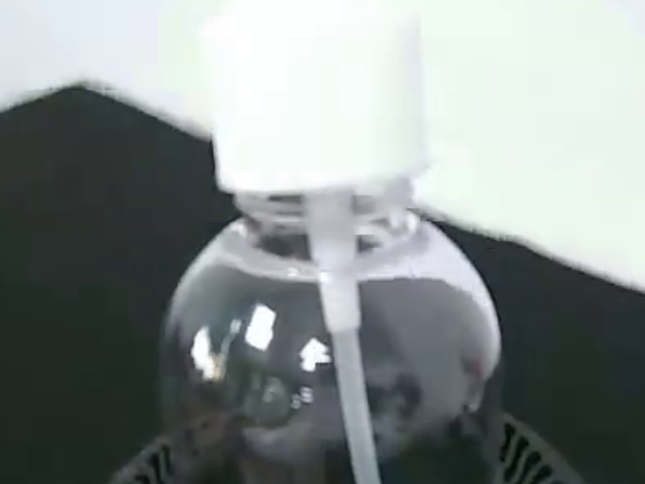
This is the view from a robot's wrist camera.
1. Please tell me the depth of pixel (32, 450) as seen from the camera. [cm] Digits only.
22.1
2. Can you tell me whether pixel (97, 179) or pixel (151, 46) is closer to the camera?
pixel (97, 179)
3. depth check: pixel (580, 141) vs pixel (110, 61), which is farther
pixel (110, 61)
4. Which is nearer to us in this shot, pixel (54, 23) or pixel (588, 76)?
pixel (588, 76)
